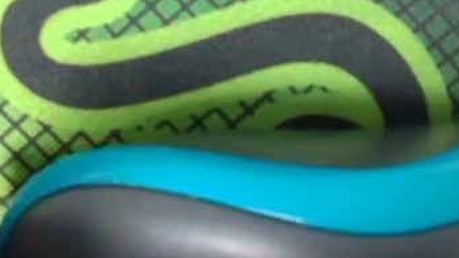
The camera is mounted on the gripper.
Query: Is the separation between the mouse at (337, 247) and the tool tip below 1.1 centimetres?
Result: No.
